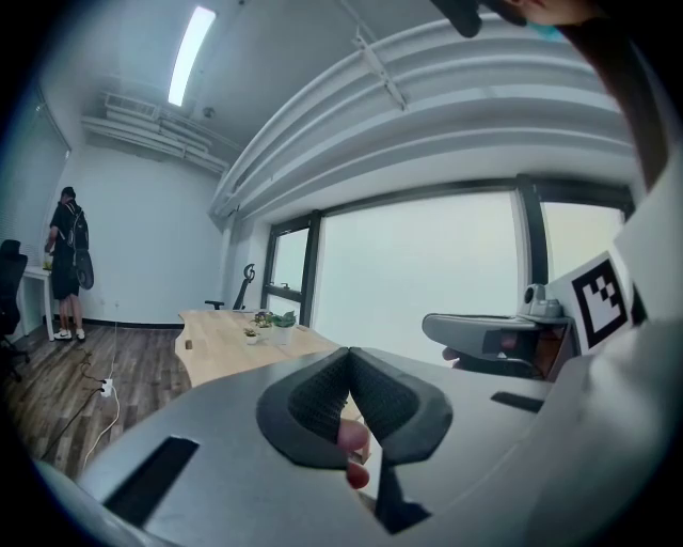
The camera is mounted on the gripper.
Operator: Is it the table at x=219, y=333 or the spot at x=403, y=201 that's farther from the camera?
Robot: spot at x=403, y=201
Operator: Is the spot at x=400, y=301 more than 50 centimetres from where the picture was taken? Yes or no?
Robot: Yes.
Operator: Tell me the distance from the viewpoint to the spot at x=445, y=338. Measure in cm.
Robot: 12.5
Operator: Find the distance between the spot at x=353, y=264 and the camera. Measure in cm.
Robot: 135.6
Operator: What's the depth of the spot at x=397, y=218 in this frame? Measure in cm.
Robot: 115.8
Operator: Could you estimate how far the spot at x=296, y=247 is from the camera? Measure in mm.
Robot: 1851
